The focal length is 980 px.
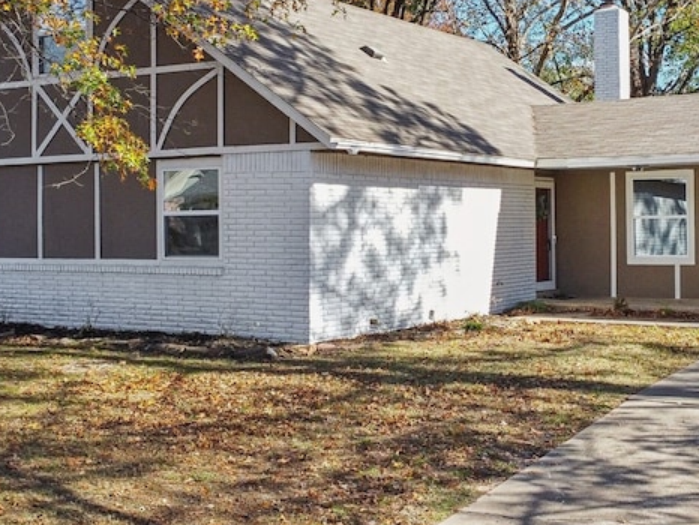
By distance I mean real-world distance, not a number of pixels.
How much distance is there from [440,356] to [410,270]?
2555 millimetres

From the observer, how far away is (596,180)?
17.0m

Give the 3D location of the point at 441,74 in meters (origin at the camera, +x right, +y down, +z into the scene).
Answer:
(1.66, -3.38, 17.42)

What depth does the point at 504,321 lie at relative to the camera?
1486cm

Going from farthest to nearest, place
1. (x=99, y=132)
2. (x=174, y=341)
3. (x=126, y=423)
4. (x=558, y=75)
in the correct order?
1. (x=558, y=75)
2. (x=174, y=341)
3. (x=99, y=132)
4. (x=126, y=423)

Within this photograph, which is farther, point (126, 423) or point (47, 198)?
point (47, 198)

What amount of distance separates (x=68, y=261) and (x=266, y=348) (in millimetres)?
4165

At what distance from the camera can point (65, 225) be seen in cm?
1512

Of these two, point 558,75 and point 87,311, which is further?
point 558,75

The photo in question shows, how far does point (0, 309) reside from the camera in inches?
622

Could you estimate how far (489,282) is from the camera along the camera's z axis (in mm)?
15815

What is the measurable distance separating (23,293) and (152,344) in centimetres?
329

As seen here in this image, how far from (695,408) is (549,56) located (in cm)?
2204

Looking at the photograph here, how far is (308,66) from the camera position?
45.1 ft

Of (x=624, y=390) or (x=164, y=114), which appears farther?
(x=164, y=114)

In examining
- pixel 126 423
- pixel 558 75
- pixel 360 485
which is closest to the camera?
pixel 360 485

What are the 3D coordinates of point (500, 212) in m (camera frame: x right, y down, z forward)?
(2.52, -0.84, 16.17)

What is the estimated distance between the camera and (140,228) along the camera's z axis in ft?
47.1

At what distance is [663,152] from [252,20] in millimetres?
6719

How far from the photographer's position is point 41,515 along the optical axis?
6191mm

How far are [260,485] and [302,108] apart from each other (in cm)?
646

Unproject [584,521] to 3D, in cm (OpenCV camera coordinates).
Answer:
(139, 152, 577)

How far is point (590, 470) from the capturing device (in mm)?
6806
